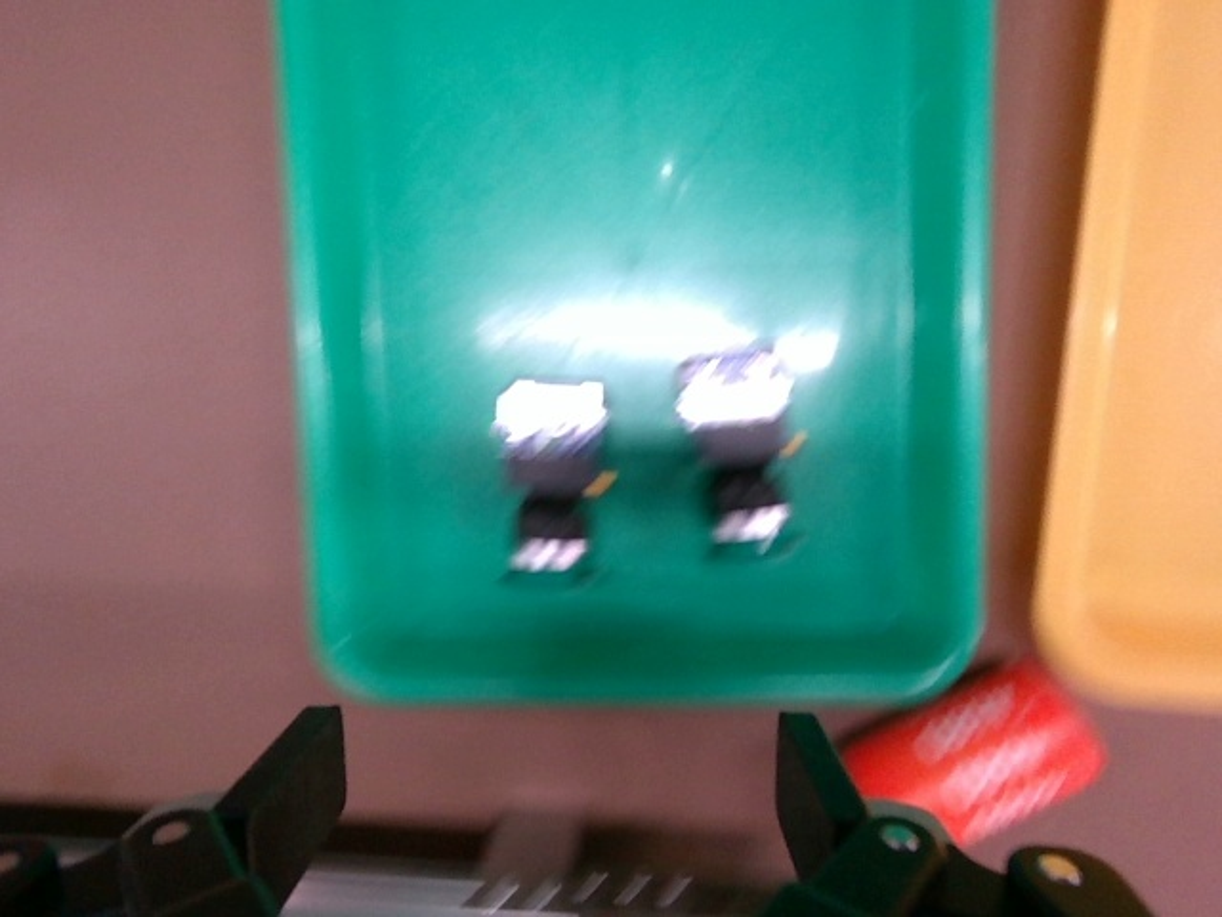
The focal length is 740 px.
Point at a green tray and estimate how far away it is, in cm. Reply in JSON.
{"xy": [545, 190], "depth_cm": 28.6}
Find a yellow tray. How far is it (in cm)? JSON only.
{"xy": [1131, 554], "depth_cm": 28.5}
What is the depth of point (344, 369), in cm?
28.4
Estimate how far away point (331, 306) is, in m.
0.279
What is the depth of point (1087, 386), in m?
0.258
